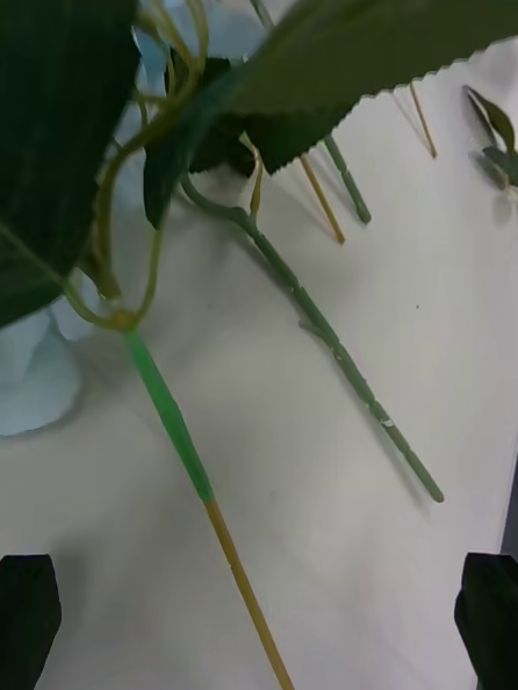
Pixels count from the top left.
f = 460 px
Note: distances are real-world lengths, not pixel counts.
point (x=493, y=467) → point (x=361, y=572) length:
134 mm
more distant of point (x=126, y=570) / point (x=361, y=572):
point (x=361, y=572)
depth of point (x=493, y=467):
279 mm
point (x=174, y=526) distance from lens:
149 mm
